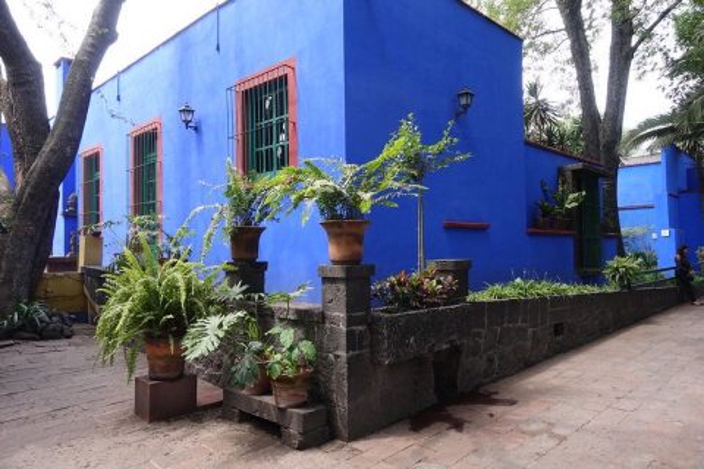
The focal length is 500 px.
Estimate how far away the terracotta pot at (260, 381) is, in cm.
402.3
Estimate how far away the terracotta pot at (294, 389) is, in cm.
370.9
